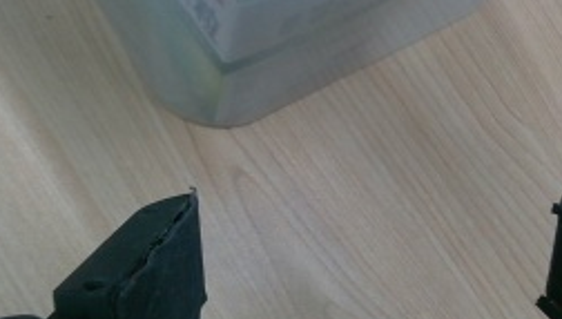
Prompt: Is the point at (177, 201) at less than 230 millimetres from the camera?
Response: yep

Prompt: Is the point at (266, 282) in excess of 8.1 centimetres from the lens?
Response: yep

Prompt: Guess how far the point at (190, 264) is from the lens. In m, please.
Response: around 0.092 metres

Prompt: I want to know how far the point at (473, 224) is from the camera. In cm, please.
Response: around 19.9 centimetres

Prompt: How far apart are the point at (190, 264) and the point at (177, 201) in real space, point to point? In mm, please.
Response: around 12 millimetres

